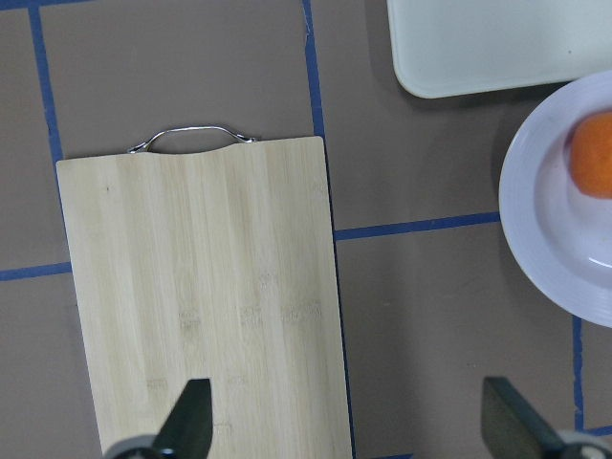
[INFO] fingertip-to-white round plate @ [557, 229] distance: 35 centimetres
[INFO] fingertip distance (the orange): 34 centimetres
